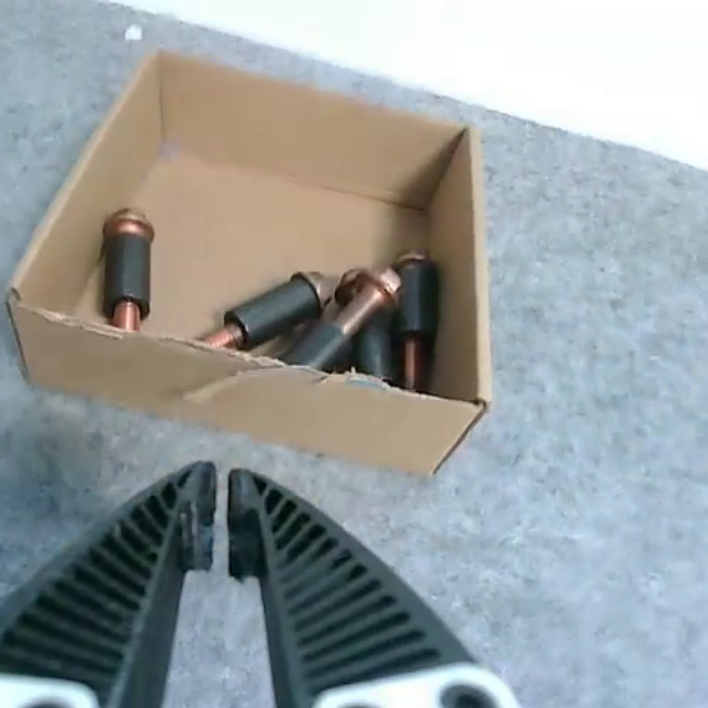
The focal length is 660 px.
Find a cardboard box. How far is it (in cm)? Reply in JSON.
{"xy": [261, 177], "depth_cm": 33.6}
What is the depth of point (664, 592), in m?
0.232
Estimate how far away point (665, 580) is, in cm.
23.5
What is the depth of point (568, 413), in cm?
27.5
